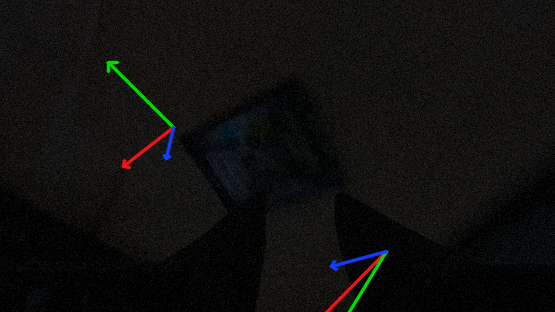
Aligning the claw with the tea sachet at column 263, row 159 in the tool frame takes 2.0 cm to the left and 0.0 cm up.
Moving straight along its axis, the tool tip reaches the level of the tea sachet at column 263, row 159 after 5.3 cm.
